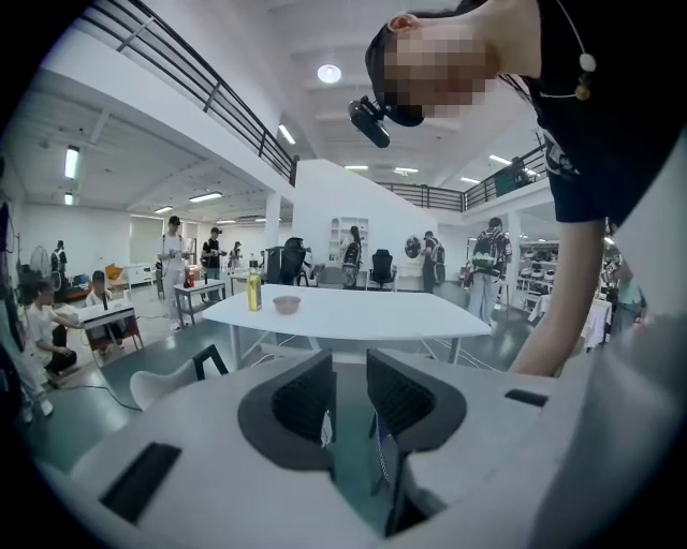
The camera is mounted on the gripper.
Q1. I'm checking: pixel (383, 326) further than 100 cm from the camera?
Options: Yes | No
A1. No

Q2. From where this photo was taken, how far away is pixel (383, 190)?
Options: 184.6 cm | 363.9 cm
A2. 363.9 cm

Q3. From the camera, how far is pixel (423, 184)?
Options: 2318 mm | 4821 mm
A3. 4821 mm

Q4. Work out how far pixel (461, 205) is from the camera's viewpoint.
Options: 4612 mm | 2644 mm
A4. 4612 mm

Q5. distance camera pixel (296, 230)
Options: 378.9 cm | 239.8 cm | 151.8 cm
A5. 378.9 cm

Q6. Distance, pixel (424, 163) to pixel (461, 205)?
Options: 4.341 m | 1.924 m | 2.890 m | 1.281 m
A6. 1.924 m

